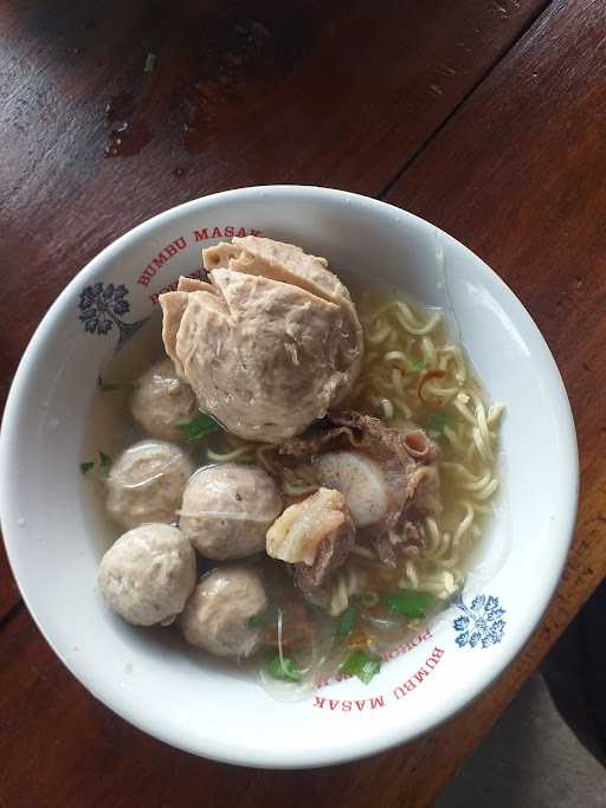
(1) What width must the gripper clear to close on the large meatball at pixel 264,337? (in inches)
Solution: 2.5 inches
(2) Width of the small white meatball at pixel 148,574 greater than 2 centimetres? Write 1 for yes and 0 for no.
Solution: 1
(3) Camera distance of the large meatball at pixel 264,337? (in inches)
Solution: 14.2 inches
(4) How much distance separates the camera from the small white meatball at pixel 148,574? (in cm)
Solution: 37.1 centimetres
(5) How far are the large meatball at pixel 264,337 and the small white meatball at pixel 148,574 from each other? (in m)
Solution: 0.082 metres
